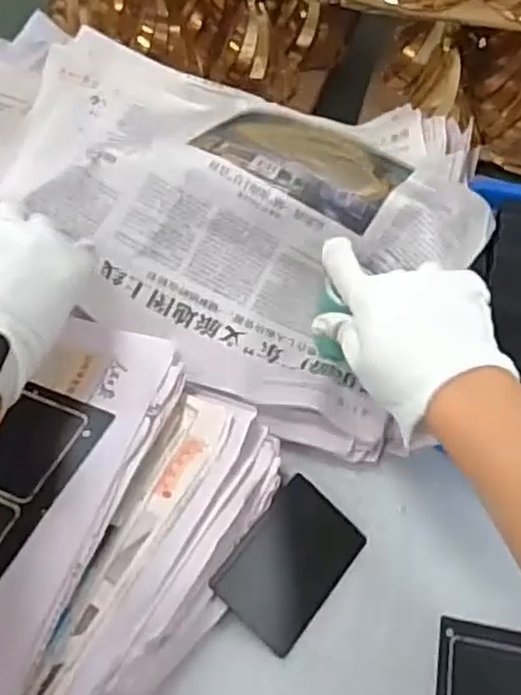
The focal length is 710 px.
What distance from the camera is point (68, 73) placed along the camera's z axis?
632mm

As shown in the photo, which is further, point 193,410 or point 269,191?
point 269,191

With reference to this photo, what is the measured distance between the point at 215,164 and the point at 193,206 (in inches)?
1.36

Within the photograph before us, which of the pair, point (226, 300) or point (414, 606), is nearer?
point (414, 606)

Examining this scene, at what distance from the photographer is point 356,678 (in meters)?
0.399

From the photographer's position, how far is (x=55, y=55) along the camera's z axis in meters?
0.626

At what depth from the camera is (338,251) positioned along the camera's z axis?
0.484 meters

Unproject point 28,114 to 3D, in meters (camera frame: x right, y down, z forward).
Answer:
(-0.203, -0.206, 0.625)

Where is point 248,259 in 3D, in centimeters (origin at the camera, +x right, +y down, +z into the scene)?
(-0.8, -6.8, 53.1)

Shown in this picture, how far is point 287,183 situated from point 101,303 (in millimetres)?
157

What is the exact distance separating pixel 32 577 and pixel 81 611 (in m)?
0.030

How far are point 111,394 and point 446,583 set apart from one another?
0.223 m

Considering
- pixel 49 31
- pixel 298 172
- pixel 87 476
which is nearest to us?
pixel 87 476

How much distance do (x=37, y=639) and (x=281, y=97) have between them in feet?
1.816

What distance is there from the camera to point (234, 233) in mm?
525

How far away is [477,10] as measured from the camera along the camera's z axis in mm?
577

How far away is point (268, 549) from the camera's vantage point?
16.89 inches

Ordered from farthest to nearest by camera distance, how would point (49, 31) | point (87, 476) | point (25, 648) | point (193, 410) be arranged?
point (49, 31) > point (193, 410) > point (87, 476) > point (25, 648)

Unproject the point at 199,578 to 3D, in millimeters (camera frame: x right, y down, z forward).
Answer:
(-31, 121, 403)

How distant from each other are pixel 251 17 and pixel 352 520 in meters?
0.491

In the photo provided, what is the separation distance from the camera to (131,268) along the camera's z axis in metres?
0.518

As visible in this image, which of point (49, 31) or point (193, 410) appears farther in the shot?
point (49, 31)

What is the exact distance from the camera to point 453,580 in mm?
427
